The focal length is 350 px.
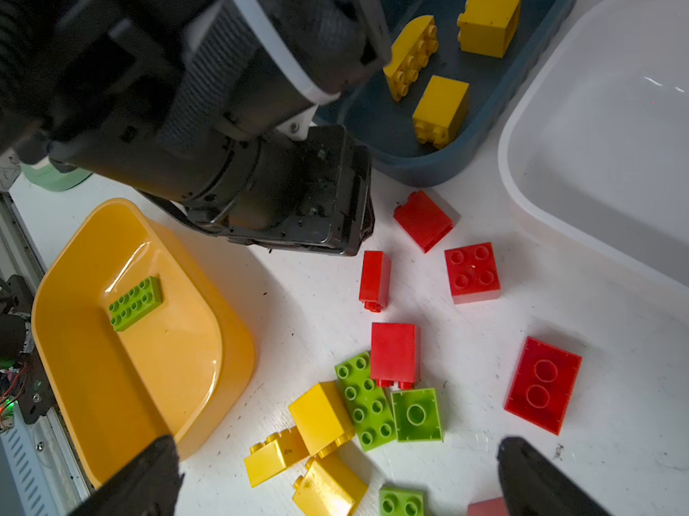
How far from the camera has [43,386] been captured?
15.38 inches

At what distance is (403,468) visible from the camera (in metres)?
0.259

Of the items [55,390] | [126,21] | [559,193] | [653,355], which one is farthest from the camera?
[55,390]

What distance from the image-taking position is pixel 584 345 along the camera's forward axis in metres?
0.243

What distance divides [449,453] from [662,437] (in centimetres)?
12.7

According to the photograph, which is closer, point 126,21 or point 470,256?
point 126,21

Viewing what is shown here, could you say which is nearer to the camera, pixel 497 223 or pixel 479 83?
pixel 497 223

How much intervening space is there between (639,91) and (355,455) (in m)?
0.337

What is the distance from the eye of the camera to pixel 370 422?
0.871ft

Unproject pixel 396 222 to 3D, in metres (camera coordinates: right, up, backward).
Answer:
(0.044, 0.029, -0.297)

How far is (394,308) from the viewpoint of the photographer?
0.291 m

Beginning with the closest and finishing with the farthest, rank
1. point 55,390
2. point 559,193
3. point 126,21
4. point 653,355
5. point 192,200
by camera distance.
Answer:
point 126,21
point 192,200
point 653,355
point 559,193
point 55,390

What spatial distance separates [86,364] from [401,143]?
37.3 cm

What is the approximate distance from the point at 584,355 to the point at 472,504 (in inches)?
4.78

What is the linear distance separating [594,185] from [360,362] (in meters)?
0.215

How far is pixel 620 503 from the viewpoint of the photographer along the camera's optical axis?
0.714ft

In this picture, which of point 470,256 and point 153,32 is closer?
point 153,32

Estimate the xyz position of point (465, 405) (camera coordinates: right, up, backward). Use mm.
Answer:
(88, -101, -257)

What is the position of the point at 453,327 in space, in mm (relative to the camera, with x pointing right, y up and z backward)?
(84, -50, -273)

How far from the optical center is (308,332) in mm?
309

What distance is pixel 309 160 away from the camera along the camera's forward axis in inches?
8.09

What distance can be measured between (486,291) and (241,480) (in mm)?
252

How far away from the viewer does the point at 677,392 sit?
8.76 inches
